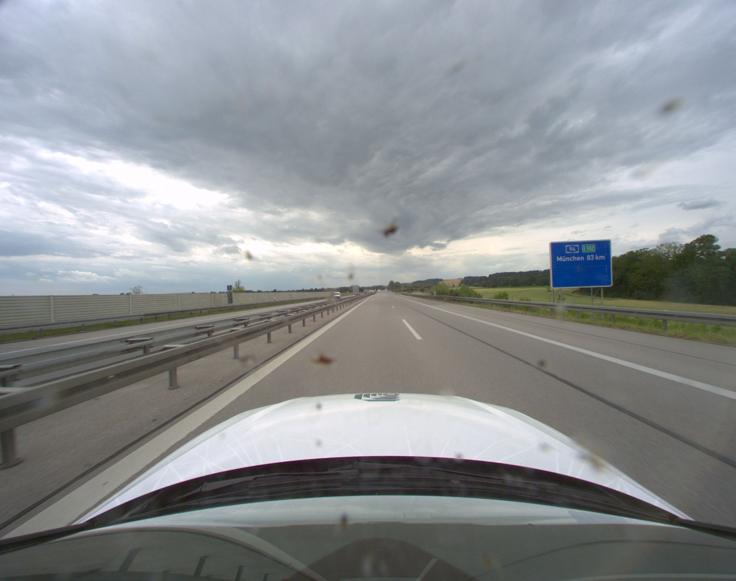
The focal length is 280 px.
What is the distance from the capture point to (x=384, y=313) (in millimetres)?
18118

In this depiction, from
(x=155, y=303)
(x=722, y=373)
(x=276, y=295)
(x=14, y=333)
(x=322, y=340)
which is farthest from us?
(x=276, y=295)

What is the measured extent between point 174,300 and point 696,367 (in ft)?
106

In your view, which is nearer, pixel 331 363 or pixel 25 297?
pixel 331 363

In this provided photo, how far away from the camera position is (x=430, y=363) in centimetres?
565

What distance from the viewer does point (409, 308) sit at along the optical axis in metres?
22.4

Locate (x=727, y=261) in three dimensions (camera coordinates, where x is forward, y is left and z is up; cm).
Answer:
(7336, -9440, 731)

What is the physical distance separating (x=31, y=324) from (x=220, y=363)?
15.9m

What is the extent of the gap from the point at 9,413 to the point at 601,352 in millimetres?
9298

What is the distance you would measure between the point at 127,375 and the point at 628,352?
9244 millimetres

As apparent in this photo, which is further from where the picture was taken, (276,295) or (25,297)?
(276,295)

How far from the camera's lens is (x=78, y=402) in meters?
2.80

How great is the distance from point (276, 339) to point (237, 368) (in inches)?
136

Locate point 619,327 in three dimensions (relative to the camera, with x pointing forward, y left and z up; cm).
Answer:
(1015, -908, -141)

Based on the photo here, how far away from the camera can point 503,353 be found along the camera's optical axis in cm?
646

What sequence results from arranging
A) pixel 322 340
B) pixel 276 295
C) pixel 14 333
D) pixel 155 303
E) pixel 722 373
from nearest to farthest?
pixel 722 373 → pixel 322 340 → pixel 14 333 → pixel 155 303 → pixel 276 295

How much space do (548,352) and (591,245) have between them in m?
13.8

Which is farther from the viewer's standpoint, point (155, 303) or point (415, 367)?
point (155, 303)

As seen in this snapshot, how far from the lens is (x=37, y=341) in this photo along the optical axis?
41.6 ft

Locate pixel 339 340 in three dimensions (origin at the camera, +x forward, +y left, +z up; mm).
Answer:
(8532, 1042, -1579)

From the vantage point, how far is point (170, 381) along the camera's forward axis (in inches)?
191

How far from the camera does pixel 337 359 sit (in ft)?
20.2

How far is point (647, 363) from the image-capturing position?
5.40 meters
